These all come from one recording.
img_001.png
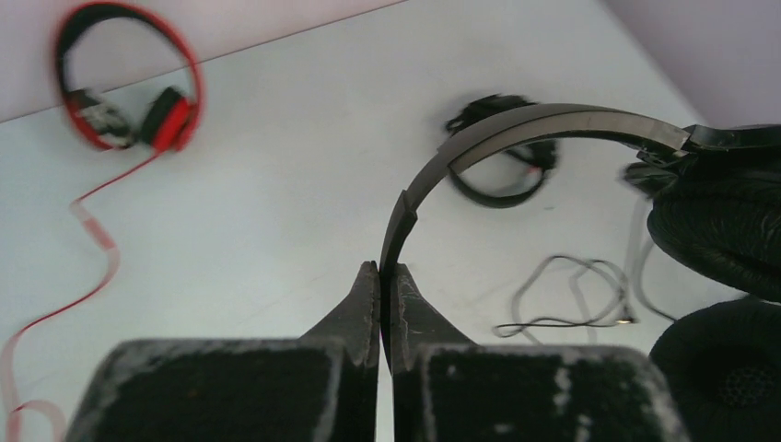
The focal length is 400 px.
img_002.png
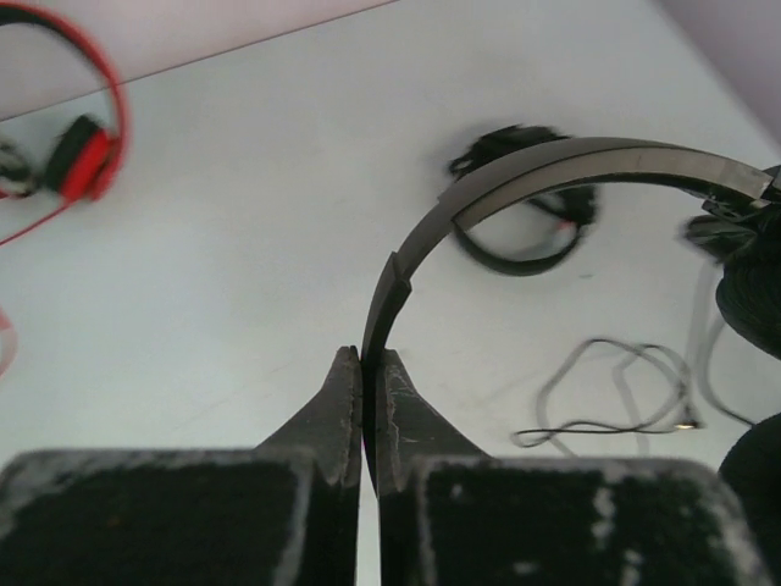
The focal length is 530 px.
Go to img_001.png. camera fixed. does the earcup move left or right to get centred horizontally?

right

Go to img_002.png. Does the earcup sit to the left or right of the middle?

left

